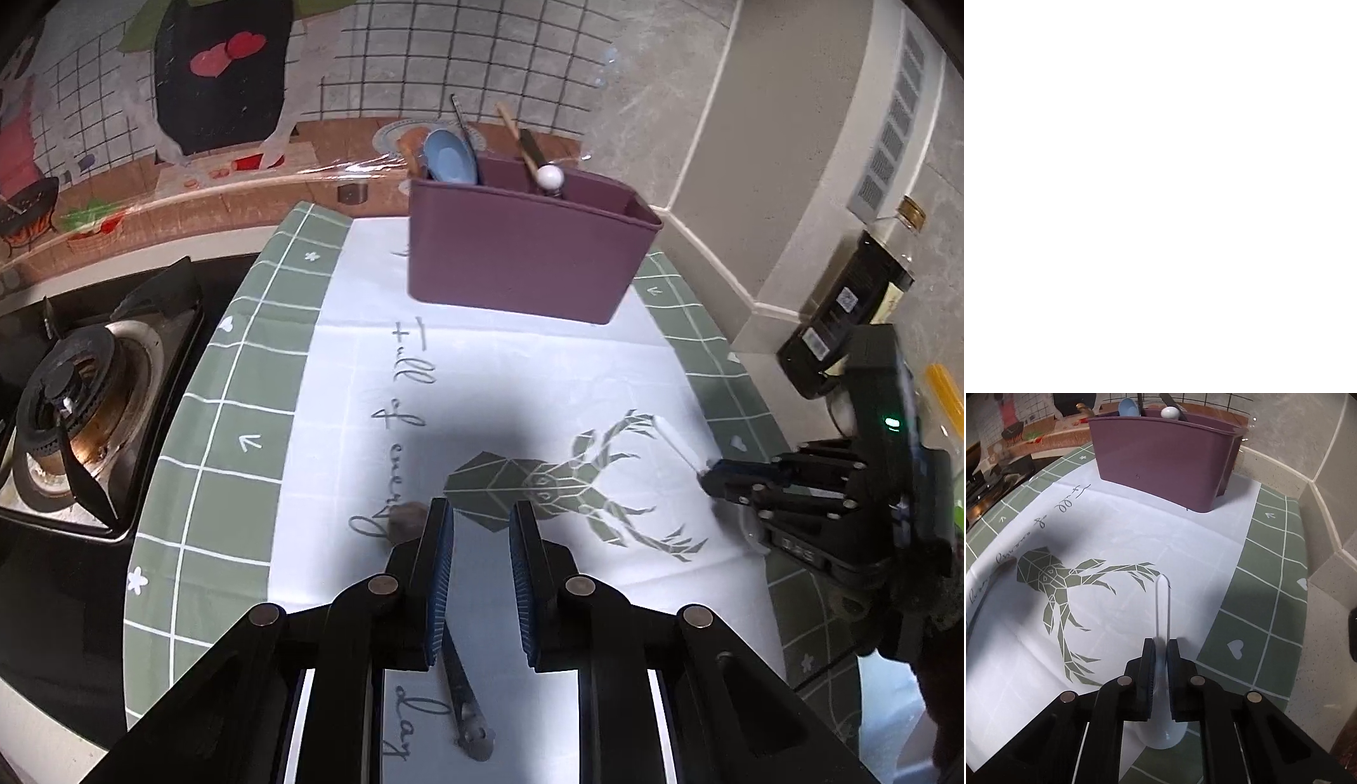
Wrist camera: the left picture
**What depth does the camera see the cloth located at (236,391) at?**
21.2 cm.

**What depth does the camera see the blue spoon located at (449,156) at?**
26.9 cm.

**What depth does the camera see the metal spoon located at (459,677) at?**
14.4 cm.

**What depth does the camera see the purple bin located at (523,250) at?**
27.2 cm.

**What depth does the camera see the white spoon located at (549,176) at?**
26.2 cm.

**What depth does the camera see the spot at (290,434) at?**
20.9 cm.

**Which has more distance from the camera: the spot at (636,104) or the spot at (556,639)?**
The spot at (636,104).

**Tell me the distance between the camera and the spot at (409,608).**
6.8 cm.

